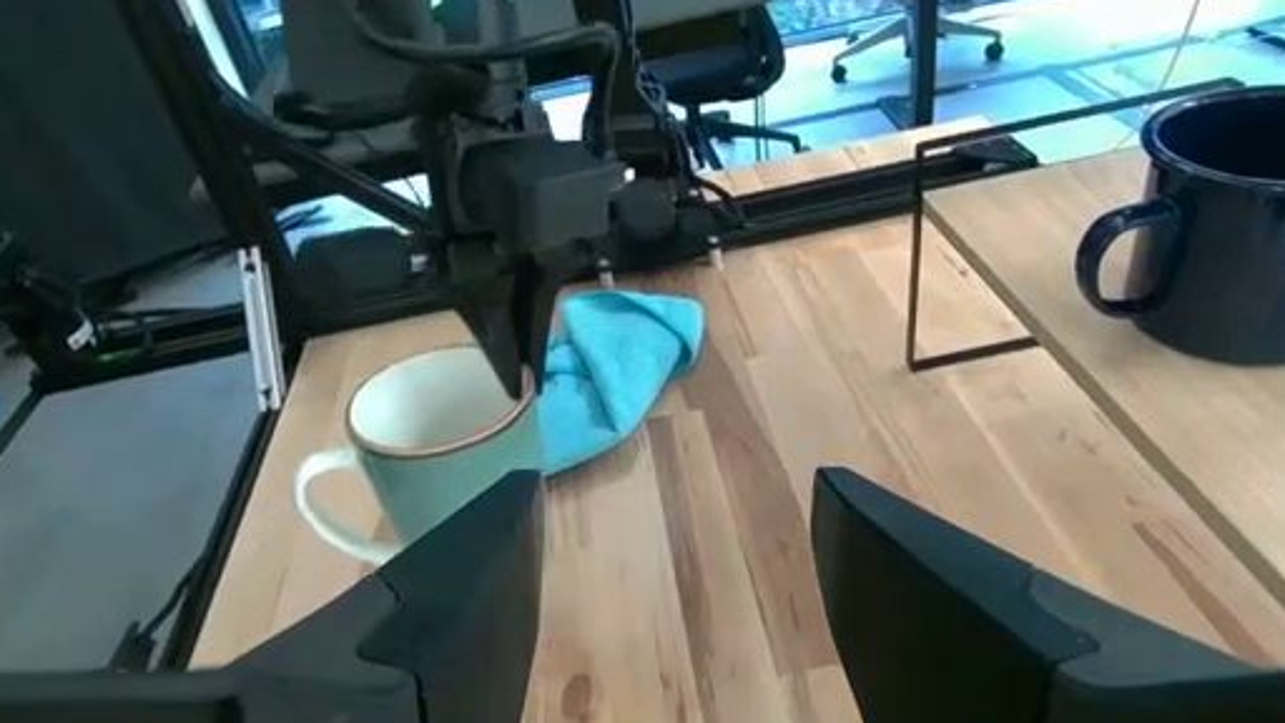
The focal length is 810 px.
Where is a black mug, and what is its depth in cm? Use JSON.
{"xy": [1261, 222], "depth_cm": 31.7}
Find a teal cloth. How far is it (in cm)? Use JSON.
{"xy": [626, 345], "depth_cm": 66.3}
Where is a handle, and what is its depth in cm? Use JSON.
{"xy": [1150, 212], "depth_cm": 34.4}
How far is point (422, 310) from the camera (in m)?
0.829
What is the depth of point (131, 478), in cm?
221.9
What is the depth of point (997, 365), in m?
0.610
